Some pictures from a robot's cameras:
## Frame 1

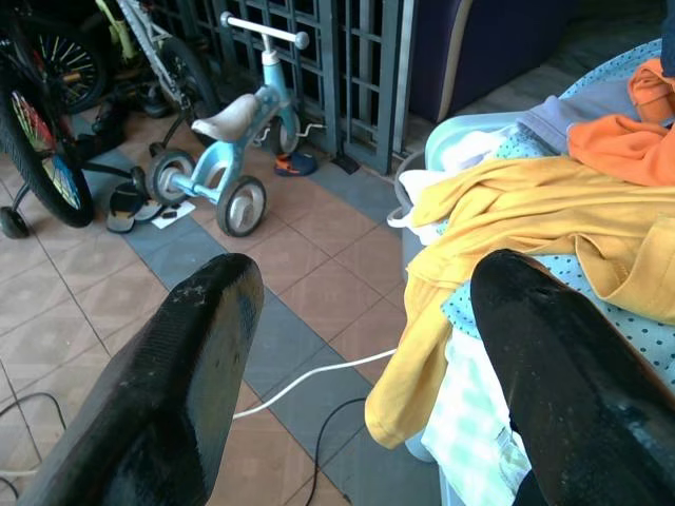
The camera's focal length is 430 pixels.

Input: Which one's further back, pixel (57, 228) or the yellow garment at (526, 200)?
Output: Pixel (57, 228).
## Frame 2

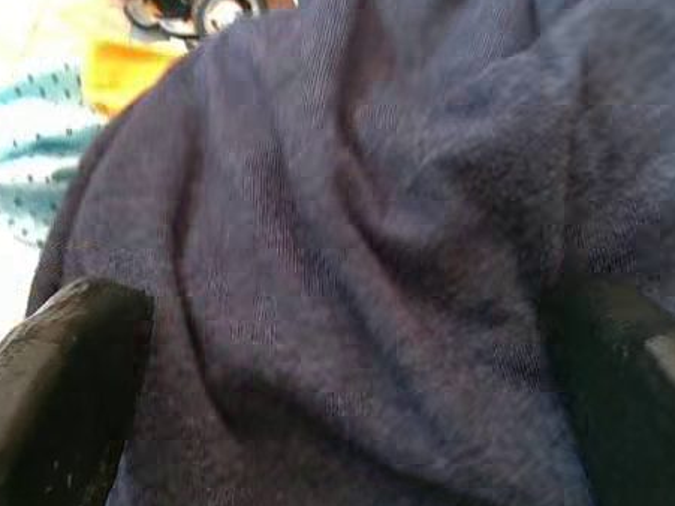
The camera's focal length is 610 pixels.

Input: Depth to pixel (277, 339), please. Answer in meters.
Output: 0.092m.
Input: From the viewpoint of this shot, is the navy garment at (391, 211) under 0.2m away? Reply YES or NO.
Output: YES.
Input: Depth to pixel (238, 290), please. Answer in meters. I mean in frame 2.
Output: 0.097m.
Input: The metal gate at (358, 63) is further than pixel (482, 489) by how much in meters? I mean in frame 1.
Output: 1.025m.
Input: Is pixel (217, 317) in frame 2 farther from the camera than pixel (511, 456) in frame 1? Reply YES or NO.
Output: NO.
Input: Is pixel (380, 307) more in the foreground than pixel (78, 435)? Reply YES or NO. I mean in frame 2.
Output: NO.
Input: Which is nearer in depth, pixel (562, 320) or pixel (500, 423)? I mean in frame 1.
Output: Pixel (562, 320).
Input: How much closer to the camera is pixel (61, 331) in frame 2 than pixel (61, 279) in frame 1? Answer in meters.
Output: 1.093m.
